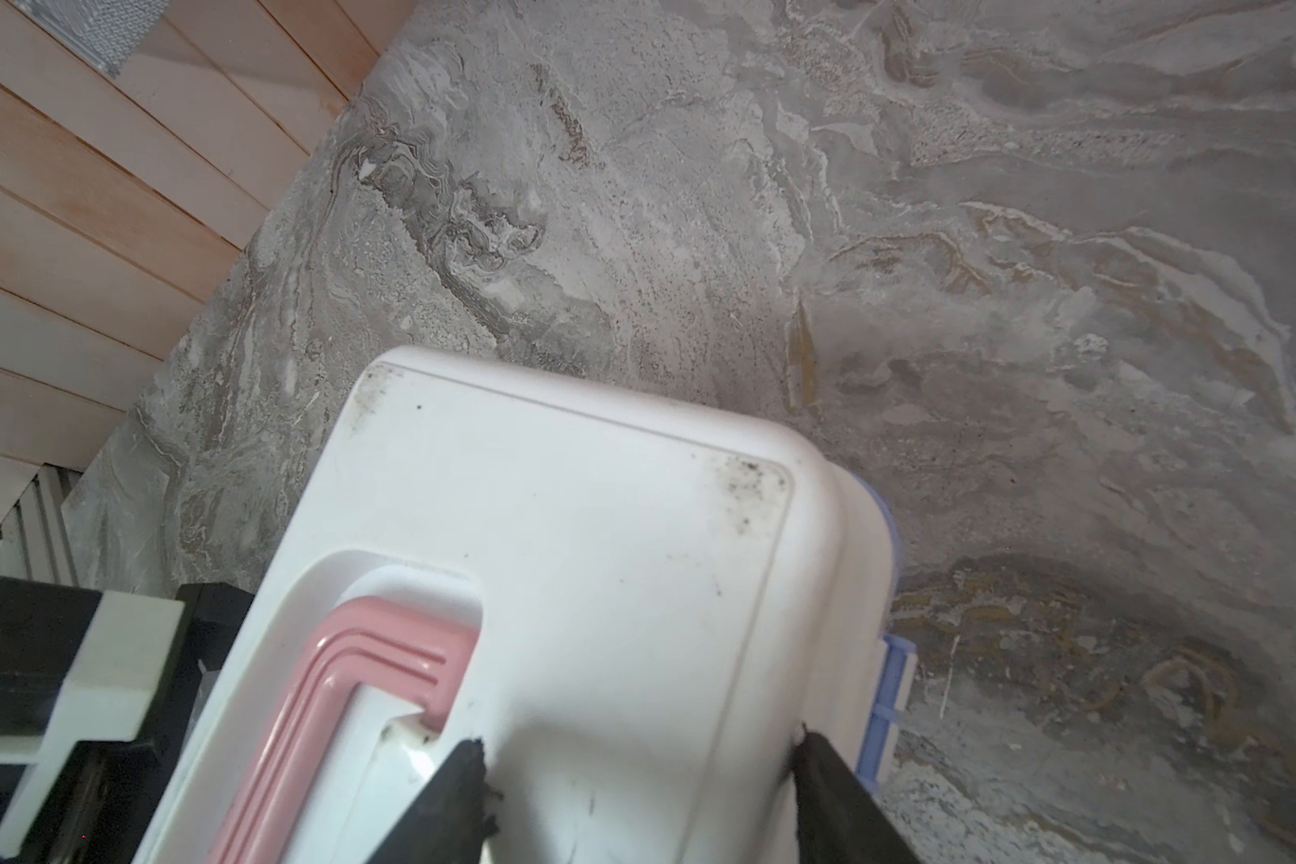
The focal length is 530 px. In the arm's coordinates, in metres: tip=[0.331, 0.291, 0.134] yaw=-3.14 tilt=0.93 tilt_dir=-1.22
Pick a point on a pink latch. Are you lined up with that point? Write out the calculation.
Pink latch: at (388, 648)
Where the gripper would land if lowered straight down: (622, 769)
Offset right in the picture ~ -0.053 m
Offset up in the picture ~ 0.020 m
Picture right, in the arm's axes = (cos(yaw), sin(yaw)) = (cos(-3.14), sin(-3.14)) = (-1.000, -0.002)
Picture up, in the arm's axes = (-sin(yaw), cos(yaw)) = (0.002, -1.000)
Move = offset right * picture right + offset up * picture up = -0.053 * (-1.000, -0.002) + 0.020 * (0.002, -1.000) = (0.053, -0.020) m
New position = tip + move = (0.331, 0.291) + (0.053, -0.020) = (0.384, 0.271) m
Length of the move = sqrt(0.053**2 + (-0.020)**2) = 0.057 m
Lined up (within 0.02 m)? 0.057 >= 0.02, so no
